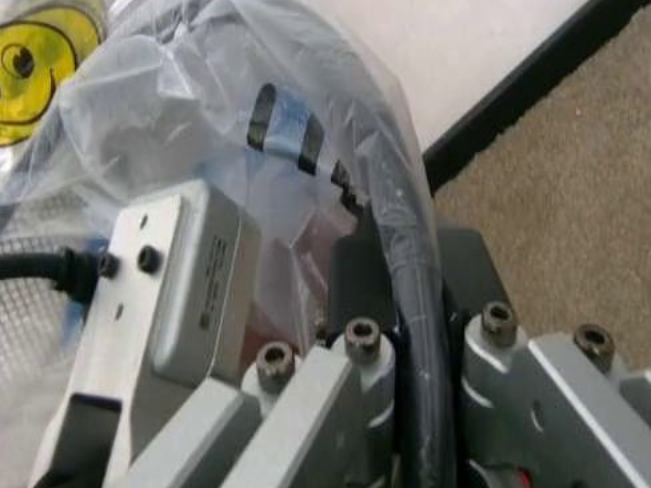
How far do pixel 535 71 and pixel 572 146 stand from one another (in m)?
0.079

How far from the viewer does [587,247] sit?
41.4 cm

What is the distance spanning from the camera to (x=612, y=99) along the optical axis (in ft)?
1.500

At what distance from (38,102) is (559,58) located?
0.525 meters

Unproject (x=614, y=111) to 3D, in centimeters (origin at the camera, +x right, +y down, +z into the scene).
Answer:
(31.7, -10.9, 45.2)

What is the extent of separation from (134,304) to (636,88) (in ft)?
1.724

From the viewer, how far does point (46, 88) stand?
340mm

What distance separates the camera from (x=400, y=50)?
0.438 meters

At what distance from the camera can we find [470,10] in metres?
0.436

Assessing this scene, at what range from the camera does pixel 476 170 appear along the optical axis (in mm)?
520

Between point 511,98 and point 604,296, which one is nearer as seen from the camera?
point 604,296

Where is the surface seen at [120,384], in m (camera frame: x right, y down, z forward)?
(-0.056, 0.029, 0.124)

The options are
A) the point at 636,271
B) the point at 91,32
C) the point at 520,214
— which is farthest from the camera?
the point at 520,214

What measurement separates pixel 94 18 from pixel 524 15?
0.418 metres

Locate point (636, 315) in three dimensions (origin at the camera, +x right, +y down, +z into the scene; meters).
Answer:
(0.275, 0.047, 0.368)

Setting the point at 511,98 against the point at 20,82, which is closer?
the point at 20,82

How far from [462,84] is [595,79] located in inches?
6.24

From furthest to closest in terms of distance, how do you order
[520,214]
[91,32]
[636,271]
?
[520,214], [636,271], [91,32]

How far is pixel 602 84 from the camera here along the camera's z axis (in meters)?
0.472

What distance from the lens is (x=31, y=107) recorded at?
1.136 feet

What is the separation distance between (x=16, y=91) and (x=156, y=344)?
30.6 centimetres

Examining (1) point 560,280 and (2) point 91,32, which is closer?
(2) point 91,32

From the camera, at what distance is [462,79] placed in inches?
18.69
